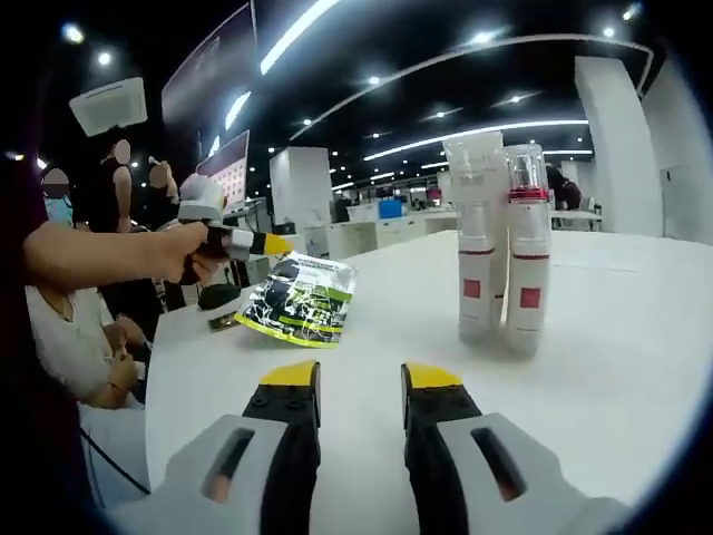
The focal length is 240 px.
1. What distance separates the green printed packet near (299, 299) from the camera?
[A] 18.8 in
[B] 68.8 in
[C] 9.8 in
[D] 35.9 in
C
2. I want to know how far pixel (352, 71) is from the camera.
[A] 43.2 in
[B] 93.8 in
B
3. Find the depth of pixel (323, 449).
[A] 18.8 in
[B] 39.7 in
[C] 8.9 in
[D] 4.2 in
D
